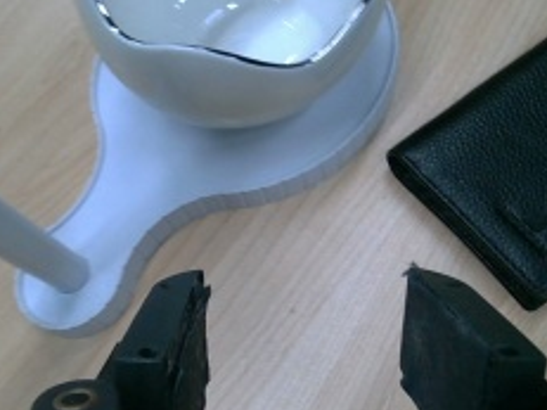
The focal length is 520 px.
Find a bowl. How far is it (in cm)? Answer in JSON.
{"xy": [230, 62], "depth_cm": 18.5}
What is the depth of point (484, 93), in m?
0.237
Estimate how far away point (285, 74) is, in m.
0.195
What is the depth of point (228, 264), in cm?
25.1
